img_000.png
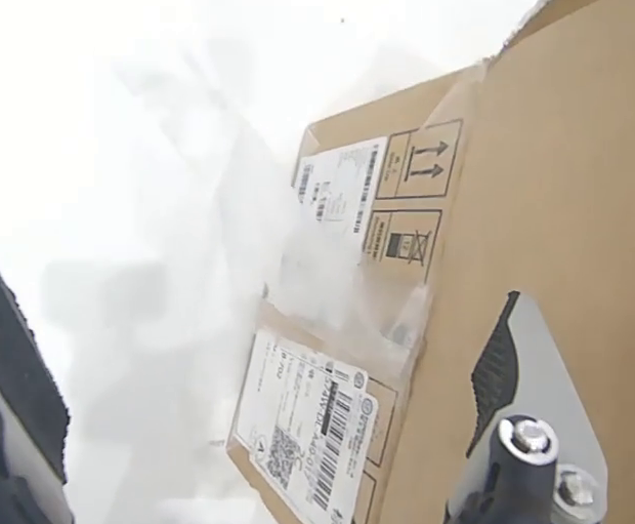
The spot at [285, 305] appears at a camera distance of 0.297 m.
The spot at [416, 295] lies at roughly 0.206 m from the camera.
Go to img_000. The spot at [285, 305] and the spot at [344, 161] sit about 0.091 m from each other.
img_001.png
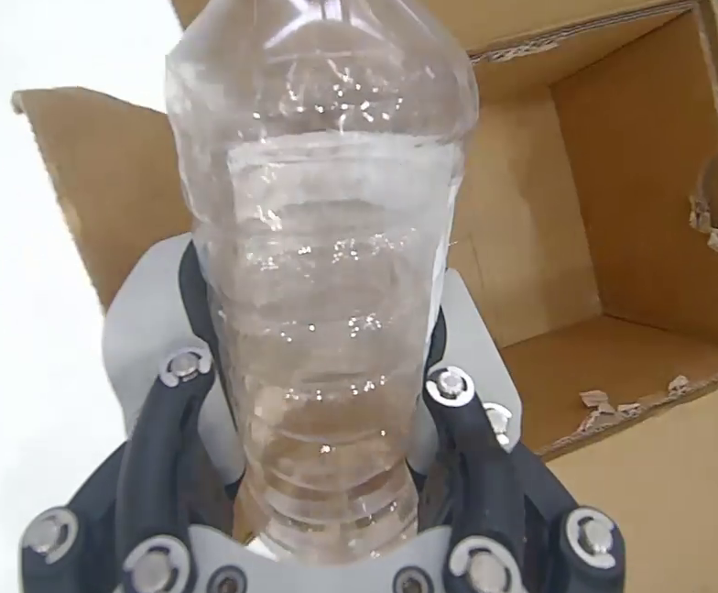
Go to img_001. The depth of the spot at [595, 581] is 0.066 m.
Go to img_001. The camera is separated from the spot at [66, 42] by 0.324 m.
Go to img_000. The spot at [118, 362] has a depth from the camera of 0.295 m.
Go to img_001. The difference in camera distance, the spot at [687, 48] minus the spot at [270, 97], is 0.204 m.
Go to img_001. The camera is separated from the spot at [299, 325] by 0.086 m.
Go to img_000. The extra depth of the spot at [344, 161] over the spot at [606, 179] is 0.127 m.
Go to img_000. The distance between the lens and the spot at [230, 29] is 0.309 m.
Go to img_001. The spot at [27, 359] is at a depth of 0.354 m.
